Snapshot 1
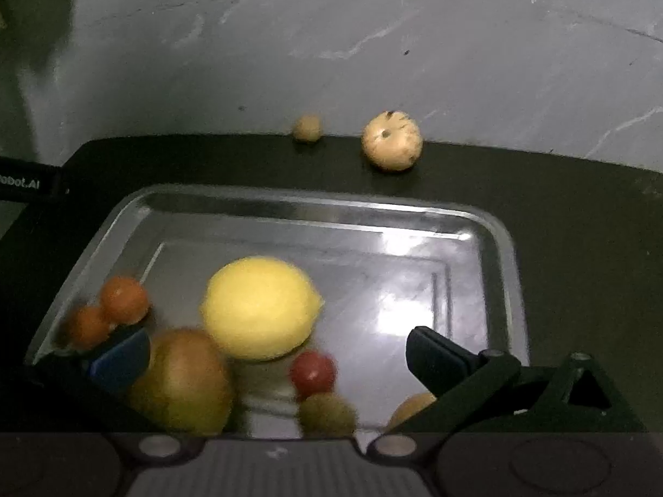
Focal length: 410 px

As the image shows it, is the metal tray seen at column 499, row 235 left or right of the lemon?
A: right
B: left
A: right

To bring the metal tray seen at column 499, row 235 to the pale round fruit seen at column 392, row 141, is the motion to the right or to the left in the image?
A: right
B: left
B: left

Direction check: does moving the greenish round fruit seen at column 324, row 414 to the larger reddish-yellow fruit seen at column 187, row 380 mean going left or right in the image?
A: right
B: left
B: left

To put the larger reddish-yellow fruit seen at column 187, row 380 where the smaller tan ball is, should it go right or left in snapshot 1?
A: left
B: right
B: right

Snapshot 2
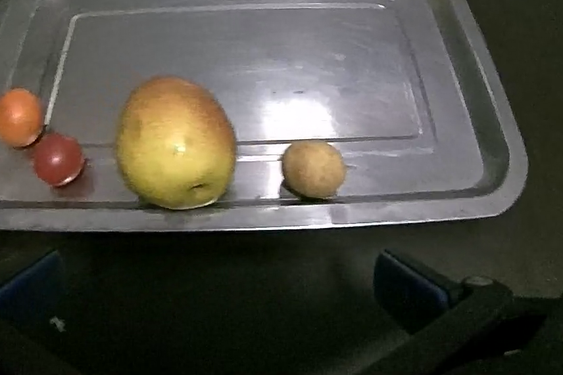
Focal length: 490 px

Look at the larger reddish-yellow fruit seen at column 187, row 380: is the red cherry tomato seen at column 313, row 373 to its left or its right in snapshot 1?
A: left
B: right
B: right

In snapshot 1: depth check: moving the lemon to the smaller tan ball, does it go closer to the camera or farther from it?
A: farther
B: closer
A: farther

